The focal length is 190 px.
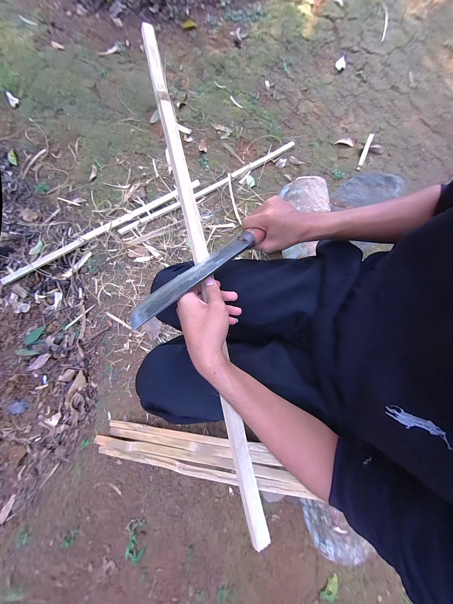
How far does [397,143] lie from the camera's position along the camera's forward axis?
94.0 centimetres

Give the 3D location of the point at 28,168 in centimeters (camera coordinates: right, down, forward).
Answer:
(-89.2, -60.1, 86.9)

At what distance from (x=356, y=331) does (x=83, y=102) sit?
4.663ft

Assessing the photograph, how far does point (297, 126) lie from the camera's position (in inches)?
36.89

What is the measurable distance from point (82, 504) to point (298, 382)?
0.865m

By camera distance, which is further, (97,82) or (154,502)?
(97,82)

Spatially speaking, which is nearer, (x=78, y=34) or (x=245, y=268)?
(x=245, y=268)

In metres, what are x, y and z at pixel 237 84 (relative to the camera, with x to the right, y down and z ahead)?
(0.056, -1.080, 0.954)

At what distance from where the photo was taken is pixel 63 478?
0.656 metres

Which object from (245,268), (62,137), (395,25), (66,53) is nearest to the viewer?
(245,268)

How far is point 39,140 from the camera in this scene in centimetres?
86.3

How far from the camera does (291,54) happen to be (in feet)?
3.308

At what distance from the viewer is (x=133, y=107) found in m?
0.882

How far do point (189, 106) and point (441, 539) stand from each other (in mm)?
1397

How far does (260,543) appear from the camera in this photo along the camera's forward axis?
262 millimetres

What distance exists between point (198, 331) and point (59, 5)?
2207 millimetres

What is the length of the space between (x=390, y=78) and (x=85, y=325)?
6.364ft

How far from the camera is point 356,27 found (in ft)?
3.440

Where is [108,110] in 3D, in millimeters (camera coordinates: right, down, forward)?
(-542, -874, 880)

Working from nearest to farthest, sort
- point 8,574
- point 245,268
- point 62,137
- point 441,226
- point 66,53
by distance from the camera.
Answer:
point 441,226
point 245,268
point 8,574
point 62,137
point 66,53

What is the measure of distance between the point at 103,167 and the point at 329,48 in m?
1.346

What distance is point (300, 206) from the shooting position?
600 millimetres

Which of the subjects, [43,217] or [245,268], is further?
[43,217]
